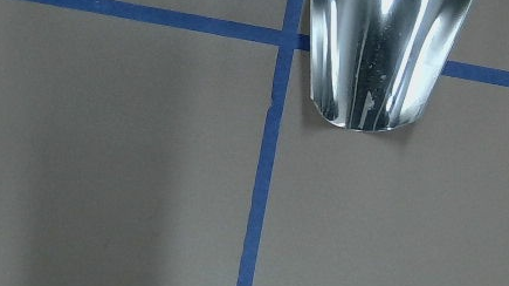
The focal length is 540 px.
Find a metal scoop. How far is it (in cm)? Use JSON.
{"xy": [397, 1], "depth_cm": 31.1}
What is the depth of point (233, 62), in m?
0.345
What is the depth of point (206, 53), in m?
0.344
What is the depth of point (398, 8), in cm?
31.2
